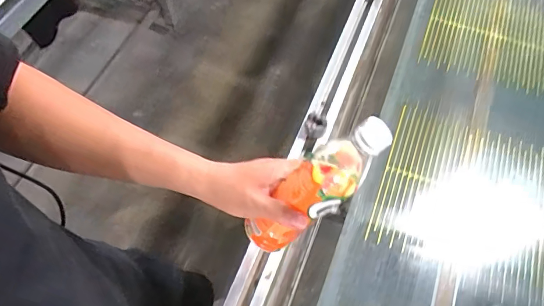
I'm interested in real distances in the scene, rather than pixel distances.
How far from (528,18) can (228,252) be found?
1.109m

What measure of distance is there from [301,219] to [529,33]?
0.745 metres

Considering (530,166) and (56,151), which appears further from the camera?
(530,166)

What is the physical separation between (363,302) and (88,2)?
7.161ft

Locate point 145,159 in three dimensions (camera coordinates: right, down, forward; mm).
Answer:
(-133, 8, 454)

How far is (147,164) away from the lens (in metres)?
0.456

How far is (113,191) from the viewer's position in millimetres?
1463

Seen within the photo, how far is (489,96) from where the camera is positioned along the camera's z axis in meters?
0.748

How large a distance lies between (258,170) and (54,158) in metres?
0.211

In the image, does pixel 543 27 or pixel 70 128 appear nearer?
pixel 70 128

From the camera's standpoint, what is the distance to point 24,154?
45.0 cm

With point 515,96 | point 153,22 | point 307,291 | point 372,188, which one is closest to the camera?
point 372,188

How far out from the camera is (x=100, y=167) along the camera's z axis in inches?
18.14

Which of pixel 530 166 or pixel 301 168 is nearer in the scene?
pixel 301 168

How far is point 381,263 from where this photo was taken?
595 millimetres

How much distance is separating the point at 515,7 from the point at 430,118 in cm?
36.9

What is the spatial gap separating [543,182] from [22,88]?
741mm

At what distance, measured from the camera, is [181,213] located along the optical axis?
56.99 inches

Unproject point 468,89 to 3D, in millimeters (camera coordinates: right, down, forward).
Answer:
(369, -118, 735)

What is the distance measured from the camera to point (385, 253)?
0.605 metres

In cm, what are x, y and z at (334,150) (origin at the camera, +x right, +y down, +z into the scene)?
(6.8, -0.1, 42.7)

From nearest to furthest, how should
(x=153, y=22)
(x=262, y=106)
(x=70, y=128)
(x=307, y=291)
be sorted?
(x=70, y=128)
(x=307, y=291)
(x=262, y=106)
(x=153, y=22)

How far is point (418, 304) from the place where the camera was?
559 millimetres
